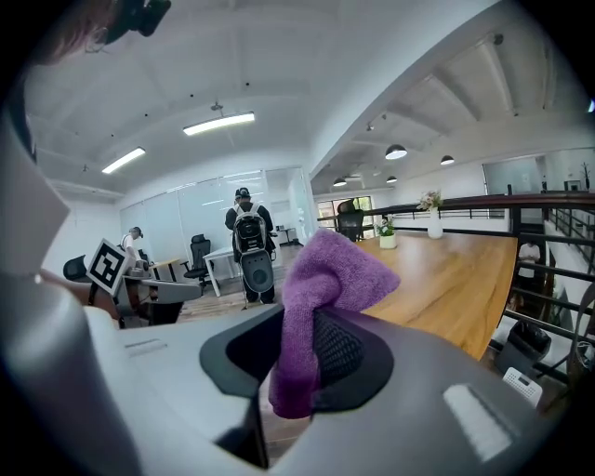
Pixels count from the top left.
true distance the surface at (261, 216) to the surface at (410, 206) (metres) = 1.57
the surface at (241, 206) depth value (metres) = 1.51
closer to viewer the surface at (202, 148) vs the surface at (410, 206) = surface at (410, 206)
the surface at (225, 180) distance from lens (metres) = 2.99
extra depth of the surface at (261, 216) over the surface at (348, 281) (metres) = 1.48
